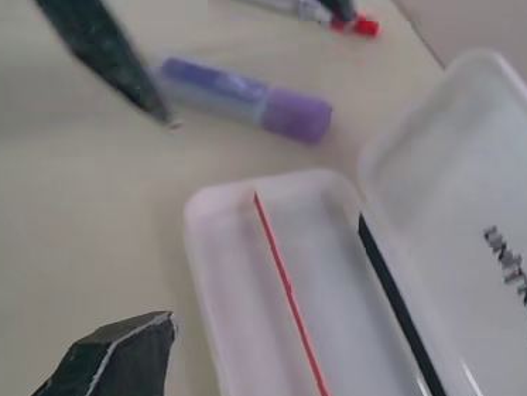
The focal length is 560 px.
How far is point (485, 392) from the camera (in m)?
0.229
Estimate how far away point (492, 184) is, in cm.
23.5
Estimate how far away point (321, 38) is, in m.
0.370
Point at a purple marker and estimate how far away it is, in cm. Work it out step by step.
Pixel: (294, 115)
Opposite edges: (237, 118), (249, 78)
Apparent size = √((249 − 237)² + (118 − 78)²) = 42 px
Real size ≈ 2.5 cm
Distance from the camera = focal length × real size / apparent size = 560 × 2.5 / 42 = 33.3 cm
